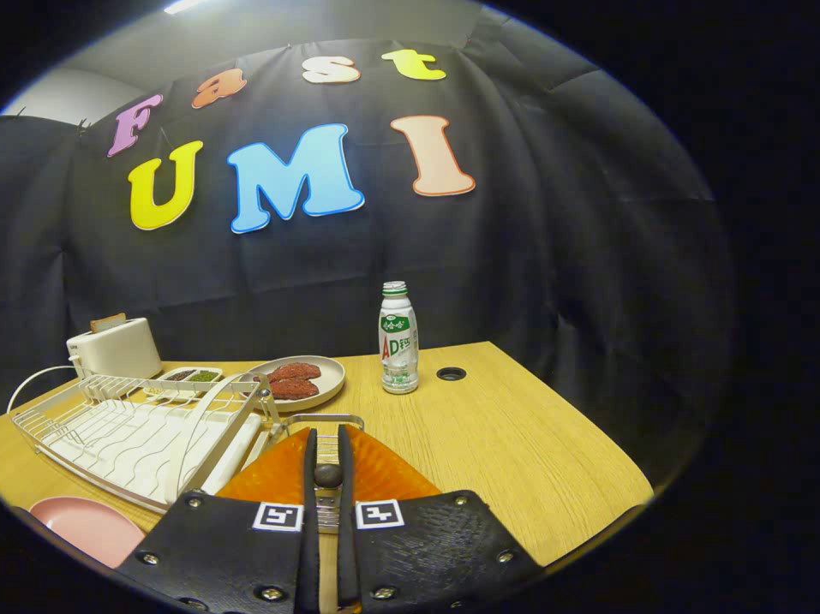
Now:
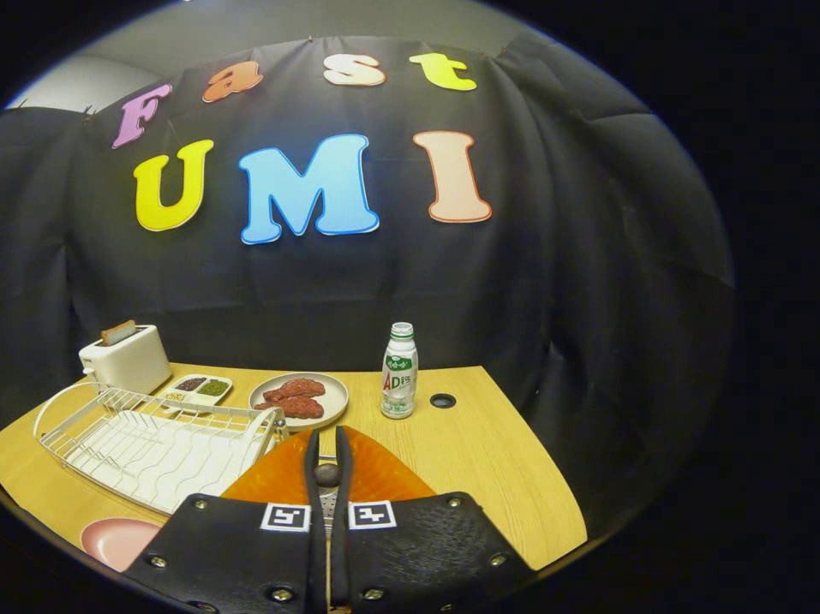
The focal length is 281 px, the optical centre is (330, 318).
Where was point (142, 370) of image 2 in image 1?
[130, 360]
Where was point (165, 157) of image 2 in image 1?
[158, 160]
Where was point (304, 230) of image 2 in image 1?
[292, 214]
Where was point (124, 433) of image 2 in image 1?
[106, 420]
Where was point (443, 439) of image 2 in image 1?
[457, 411]
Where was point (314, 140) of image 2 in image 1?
[297, 133]
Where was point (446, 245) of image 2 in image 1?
[434, 219]
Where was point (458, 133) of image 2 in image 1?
[433, 116]
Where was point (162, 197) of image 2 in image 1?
[155, 197]
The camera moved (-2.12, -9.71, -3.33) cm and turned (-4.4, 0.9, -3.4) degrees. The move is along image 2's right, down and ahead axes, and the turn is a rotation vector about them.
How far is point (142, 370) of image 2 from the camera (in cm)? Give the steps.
Same point in image 1: (130, 360)
Lens distortion: too large to triangulate
Estimated depth ≈ 54.6 cm
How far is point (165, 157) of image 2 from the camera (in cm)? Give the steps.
Same point in image 1: (158, 160)
Lens distortion: too large to triangulate
Estimated depth ≈ 61.6 cm
